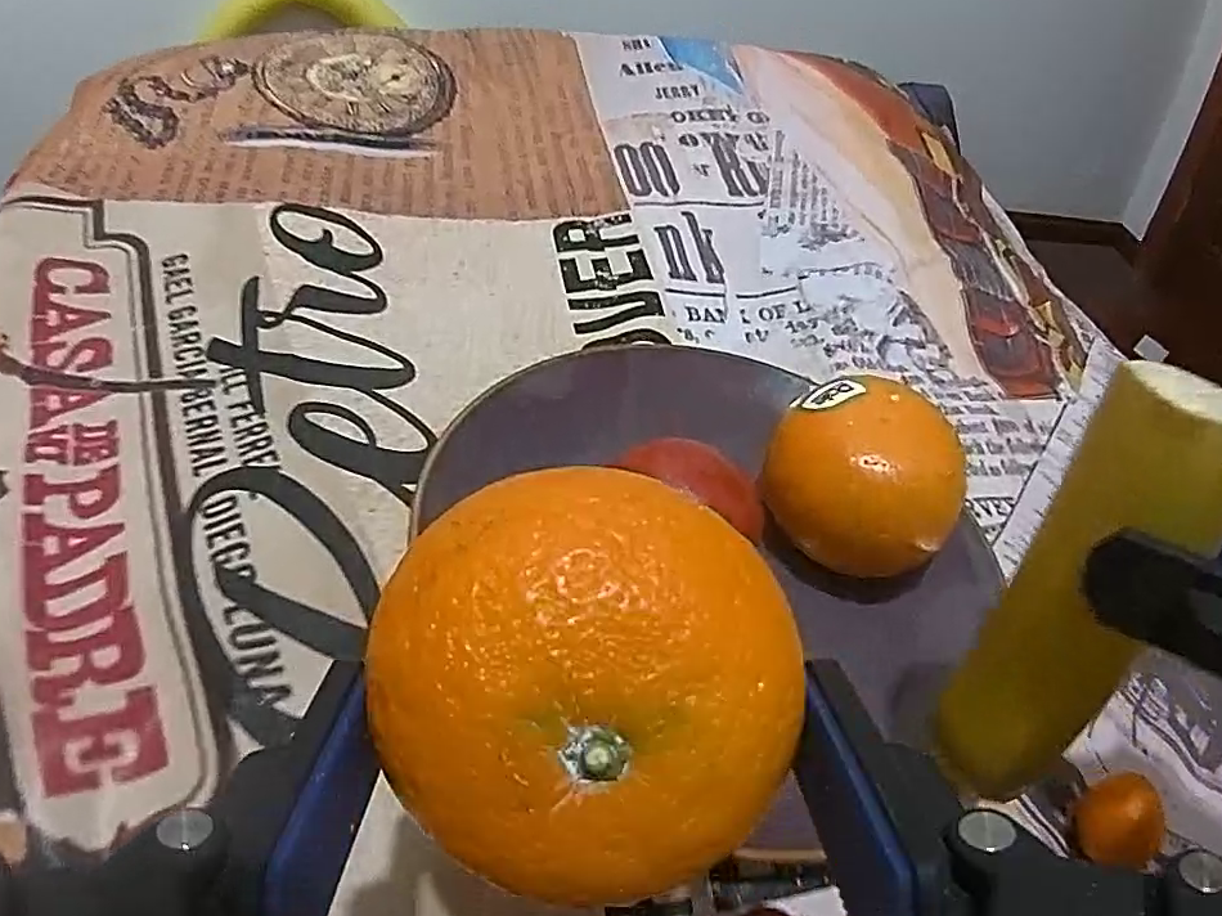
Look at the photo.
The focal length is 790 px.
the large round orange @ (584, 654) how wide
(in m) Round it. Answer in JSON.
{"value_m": 0.06}
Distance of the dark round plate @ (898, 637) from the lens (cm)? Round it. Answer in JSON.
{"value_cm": 24}
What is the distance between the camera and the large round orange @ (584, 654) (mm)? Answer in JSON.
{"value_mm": 90}
